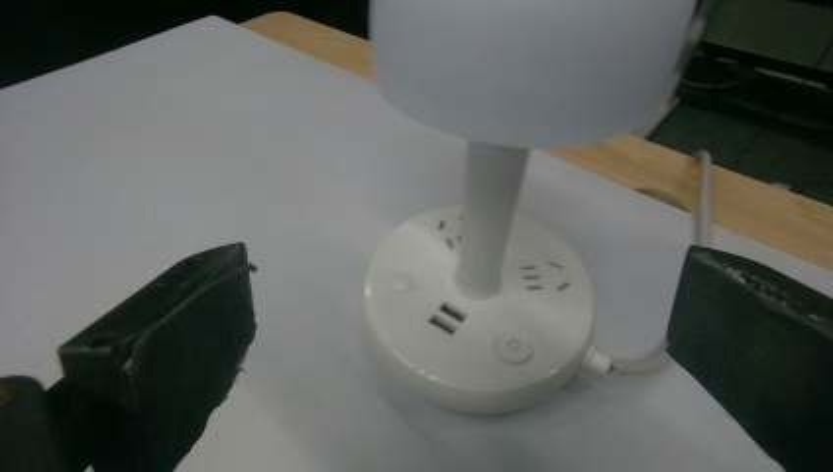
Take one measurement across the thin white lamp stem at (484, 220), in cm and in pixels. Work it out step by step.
Actual span ≈ 2.0 cm
Edges: (465, 219), (512, 223)
Apparent span = √((512 - 465)² + (223 - 219)²) = 47 px
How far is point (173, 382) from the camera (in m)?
0.062
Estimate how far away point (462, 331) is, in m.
0.198
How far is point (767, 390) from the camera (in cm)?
6.7
